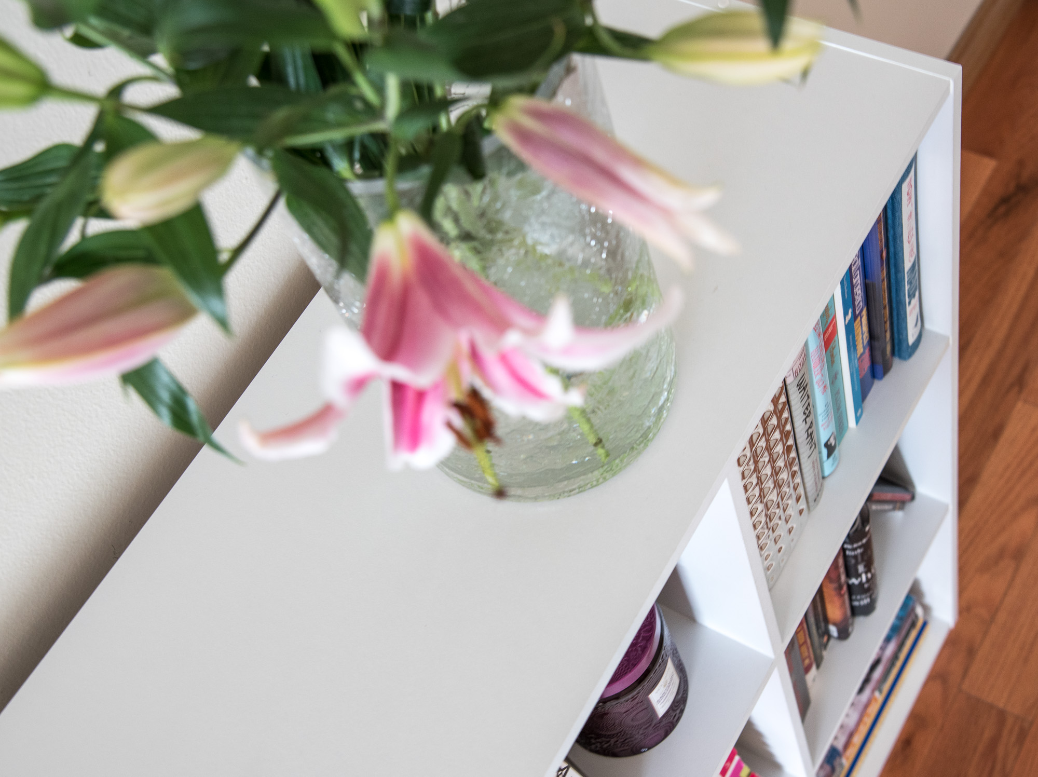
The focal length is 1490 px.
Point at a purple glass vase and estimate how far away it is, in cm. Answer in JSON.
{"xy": [639, 695], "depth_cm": 106.3}
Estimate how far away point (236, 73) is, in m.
0.708
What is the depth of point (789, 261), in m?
1.034
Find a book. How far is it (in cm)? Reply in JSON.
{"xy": [904, 265], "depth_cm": 120.5}
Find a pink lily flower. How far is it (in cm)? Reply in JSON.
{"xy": [446, 351], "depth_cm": 64.5}
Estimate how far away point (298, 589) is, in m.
1.004
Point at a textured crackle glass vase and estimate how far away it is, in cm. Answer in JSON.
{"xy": [535, 272], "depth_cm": 86.3}
